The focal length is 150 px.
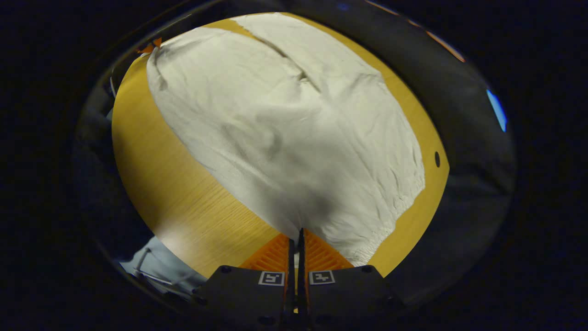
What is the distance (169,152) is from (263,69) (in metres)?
0.182

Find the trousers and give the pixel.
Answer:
(285,138)

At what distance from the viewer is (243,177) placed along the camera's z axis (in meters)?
0.148

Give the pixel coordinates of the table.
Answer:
(161, 184)

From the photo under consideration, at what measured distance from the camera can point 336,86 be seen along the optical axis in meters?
0.192

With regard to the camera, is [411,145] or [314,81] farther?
[411,145]

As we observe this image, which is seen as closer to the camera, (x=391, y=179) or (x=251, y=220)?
(x=251, y=220)

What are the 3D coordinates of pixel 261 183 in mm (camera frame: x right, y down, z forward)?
(-35, 17, 152)

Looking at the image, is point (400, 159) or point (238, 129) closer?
point (238, 129)

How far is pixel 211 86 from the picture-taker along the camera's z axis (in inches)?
5.74

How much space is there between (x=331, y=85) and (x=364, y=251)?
0.297 metres

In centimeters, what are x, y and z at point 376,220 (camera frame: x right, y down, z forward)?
(12.6, 8.9, 18.9)

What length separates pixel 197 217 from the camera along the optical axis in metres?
0.136

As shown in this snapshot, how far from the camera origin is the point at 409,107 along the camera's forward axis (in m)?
0.251

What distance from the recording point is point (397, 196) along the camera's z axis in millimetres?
204

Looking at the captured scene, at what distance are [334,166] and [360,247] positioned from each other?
0.145 metres

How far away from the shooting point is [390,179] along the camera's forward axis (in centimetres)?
20.1

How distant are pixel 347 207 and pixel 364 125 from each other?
138mm

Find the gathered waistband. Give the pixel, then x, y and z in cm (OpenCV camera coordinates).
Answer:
[399, 202], at (18.5, 6.6, 20.5)

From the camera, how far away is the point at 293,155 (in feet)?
0.541
